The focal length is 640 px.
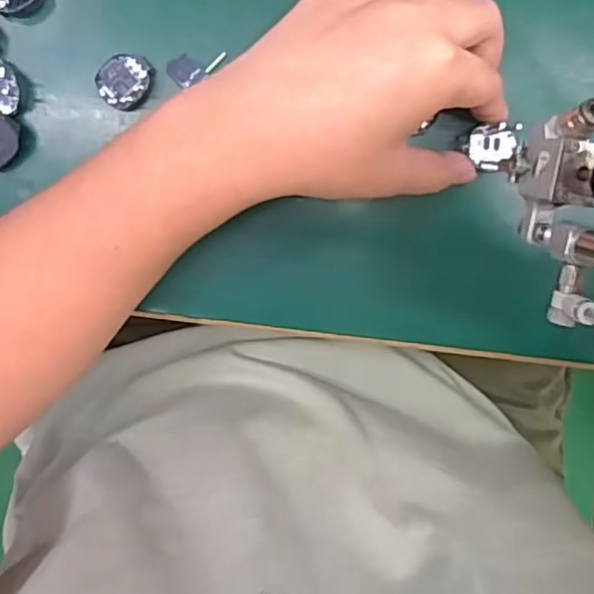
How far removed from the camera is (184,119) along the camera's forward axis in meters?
0.251

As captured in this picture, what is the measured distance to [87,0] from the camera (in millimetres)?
304

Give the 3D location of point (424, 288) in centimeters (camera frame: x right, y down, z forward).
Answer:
(7.2, -0.8, 37.5)

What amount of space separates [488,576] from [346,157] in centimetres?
20.6

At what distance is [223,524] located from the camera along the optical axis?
313 mm

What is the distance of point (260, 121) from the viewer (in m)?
0.249

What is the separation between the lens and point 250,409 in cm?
38.1

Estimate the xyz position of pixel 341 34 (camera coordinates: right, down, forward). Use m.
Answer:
(0.018, -0.111, 0.256)

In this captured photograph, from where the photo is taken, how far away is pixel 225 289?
0.351 meters

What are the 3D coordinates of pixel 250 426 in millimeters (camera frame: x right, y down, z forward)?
(-28, 70, 371)

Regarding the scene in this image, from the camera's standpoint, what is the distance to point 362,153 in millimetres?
265

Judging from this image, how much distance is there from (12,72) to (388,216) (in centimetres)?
21.9

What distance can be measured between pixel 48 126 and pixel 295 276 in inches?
6.18

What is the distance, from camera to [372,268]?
374 mm

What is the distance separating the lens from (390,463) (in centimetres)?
37.0
